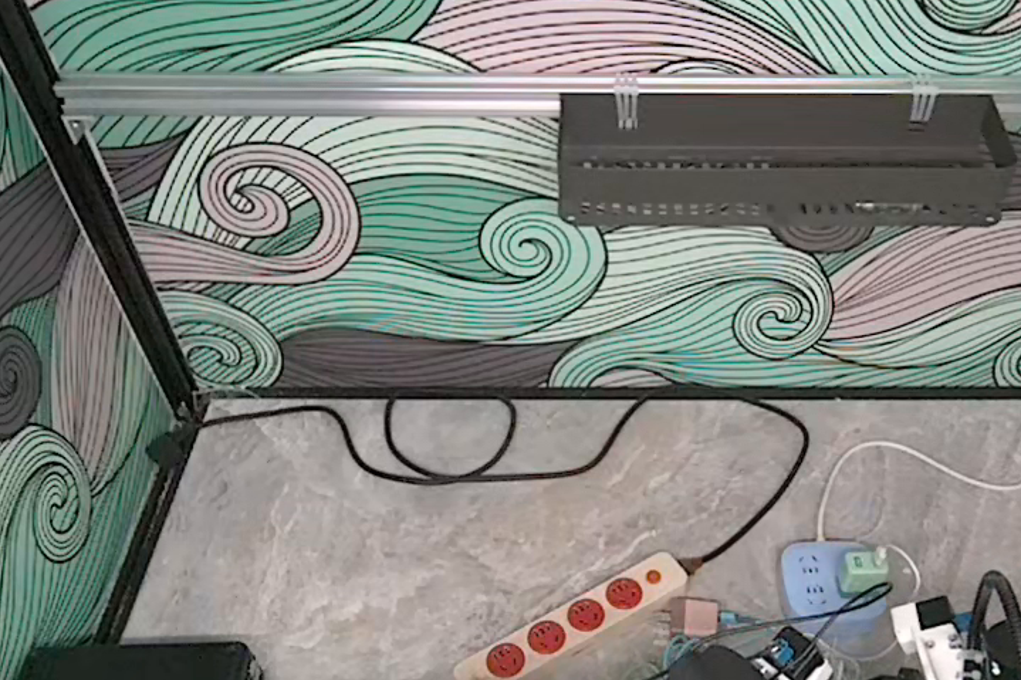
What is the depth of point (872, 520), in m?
1.118
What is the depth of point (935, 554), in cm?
109.0
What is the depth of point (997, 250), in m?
1.131
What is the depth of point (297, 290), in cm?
116.0
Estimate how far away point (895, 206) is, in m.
0.917
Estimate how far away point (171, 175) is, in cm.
105.8
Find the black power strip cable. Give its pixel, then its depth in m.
(430, 433), 1.208 m
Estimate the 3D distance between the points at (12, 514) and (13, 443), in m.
0.065
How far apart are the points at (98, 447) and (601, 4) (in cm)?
68.8
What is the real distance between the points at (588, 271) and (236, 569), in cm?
49.7
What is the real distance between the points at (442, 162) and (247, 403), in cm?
40.8
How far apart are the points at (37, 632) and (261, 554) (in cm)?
21.6
